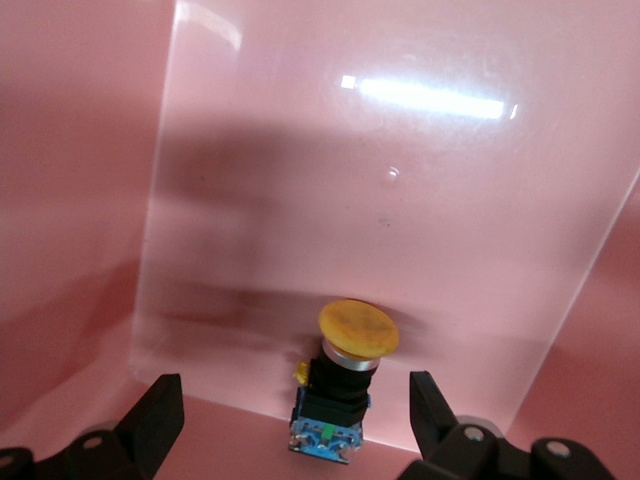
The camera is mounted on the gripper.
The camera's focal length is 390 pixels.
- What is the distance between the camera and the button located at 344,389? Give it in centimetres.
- That's 17.9 centimeters.
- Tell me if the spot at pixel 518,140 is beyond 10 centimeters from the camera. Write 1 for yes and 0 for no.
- 1
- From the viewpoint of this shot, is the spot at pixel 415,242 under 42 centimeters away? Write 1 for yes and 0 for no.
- 1
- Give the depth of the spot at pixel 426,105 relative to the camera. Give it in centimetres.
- About 16.7 centimeters.
